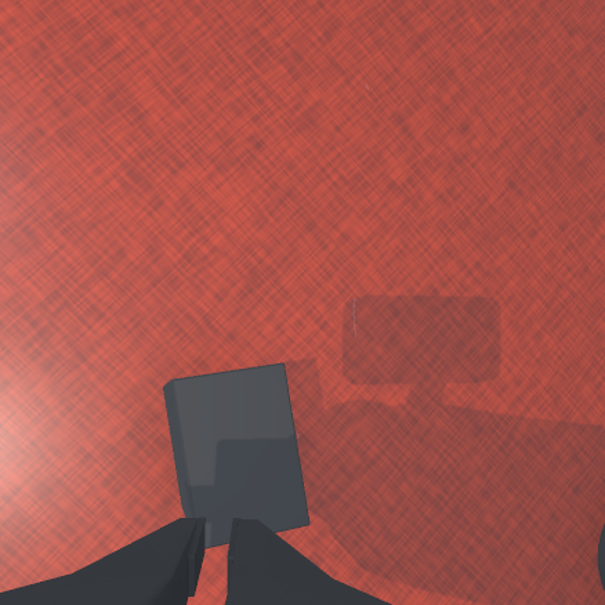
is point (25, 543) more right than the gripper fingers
No
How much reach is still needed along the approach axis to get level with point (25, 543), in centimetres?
To be level with point (25, 543), the gripper must still advance 12.3 centimetres.
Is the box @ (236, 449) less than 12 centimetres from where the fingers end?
Yes
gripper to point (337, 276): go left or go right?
To center on point (337, 276), the arm must translate right.
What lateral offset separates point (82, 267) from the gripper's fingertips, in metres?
The lateral shift required before the jaws line up with point (82, 267) is 0.084 metres to the left.
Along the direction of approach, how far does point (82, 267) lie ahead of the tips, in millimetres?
Looking down the gripper's axis, the fingertips are behind point (82, 267) by 154 millimetres.
